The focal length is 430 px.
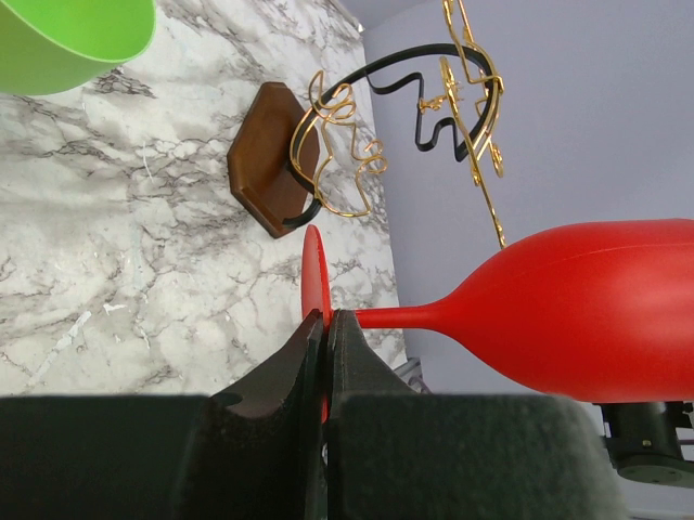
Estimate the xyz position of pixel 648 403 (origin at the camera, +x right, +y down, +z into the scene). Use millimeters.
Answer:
(328, 152, 463)

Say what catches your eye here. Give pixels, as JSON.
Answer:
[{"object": "bowl", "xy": [71, 43]}]

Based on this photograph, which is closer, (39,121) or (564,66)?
(39,121)

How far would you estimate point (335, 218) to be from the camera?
0.698 meters

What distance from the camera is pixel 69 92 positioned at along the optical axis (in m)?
0.338

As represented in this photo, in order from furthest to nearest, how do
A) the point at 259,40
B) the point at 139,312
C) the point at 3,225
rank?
the point at 259,40, the point at 139,312, the point at 3,225

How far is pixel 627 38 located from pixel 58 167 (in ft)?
2.838

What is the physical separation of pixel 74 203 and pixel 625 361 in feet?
1.221

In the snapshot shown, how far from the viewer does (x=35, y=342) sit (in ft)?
0.961

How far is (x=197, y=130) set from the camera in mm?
456

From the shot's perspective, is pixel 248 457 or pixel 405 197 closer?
pixel 248 457

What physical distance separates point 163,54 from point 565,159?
67.4 cm

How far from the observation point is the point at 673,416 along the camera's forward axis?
46.6cm

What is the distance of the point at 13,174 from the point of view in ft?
0.969

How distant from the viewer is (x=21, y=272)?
0.956 ft

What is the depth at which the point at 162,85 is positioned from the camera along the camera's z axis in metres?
0.421

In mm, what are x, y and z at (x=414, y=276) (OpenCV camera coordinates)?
(134, 23, 896)

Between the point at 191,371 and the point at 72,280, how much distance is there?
0.452ft
